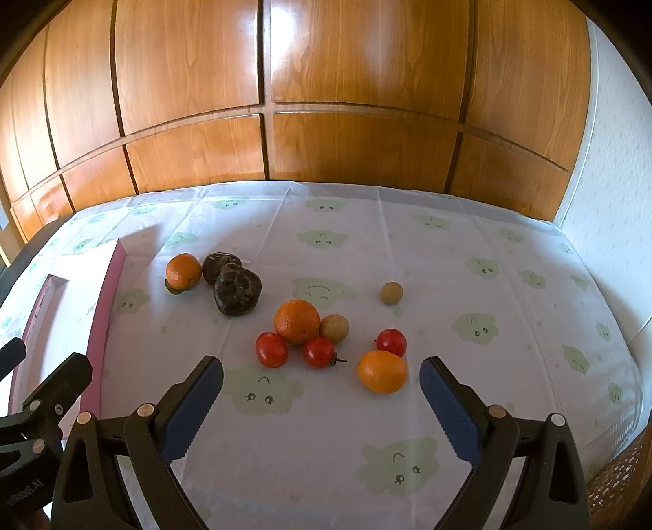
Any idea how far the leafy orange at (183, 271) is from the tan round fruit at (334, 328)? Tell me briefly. Roughly 16.7 centimeters.
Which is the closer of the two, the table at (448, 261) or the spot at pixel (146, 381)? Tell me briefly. The nearer one is the spot at pixel (146, 381).
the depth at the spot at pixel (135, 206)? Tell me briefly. Estimated at 42.6 centimeters.
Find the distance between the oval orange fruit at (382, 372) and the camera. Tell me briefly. Looks like 17.5 centimeters.
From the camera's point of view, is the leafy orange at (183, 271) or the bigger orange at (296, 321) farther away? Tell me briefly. I think the leafy orange.
